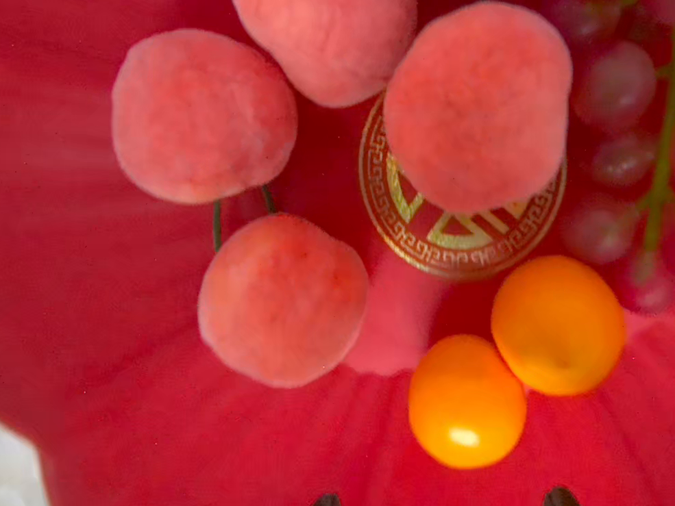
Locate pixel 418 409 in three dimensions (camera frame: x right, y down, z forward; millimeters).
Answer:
(22, 38, 119)

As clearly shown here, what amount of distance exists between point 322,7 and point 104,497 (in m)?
0.124

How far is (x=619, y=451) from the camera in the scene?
11.0 cm

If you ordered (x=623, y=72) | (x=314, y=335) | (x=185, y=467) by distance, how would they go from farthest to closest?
(x=185, y=467) > (x=314, y=335) > (x=623, y=72)

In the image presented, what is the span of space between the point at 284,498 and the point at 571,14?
5.48 inches

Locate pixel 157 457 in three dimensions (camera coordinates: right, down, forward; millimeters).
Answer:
(-46, 51, 139)

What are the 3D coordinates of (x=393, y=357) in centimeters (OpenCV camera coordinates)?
(1.8, 3.0, 14.5)

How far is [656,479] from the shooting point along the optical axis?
0.102 metres

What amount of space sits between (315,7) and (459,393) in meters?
0.087

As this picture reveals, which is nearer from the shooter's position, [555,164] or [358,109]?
[555,164]

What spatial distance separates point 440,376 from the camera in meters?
0.115

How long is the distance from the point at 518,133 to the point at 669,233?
0.148 feet

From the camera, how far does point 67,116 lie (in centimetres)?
13.5

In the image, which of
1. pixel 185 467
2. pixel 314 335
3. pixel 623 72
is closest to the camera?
pixel 623 72

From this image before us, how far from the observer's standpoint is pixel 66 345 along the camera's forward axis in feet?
0.454

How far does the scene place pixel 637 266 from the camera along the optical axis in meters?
0.100

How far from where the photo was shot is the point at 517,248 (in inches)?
4.87

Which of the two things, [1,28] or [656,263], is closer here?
[656,263]

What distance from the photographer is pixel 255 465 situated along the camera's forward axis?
0.467 ft

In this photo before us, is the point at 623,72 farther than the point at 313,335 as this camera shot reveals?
No

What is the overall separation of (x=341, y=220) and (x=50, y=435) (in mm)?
87

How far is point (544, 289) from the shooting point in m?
0.101
